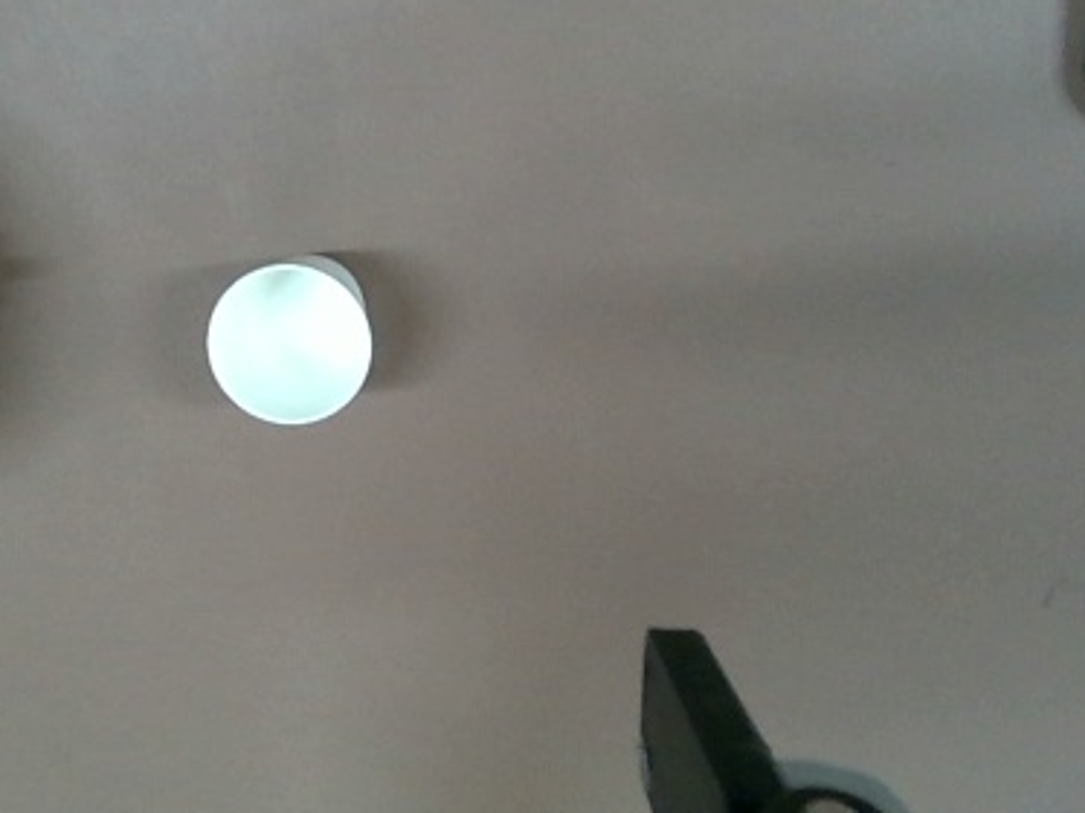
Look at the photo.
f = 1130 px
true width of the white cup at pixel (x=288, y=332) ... 75mm.
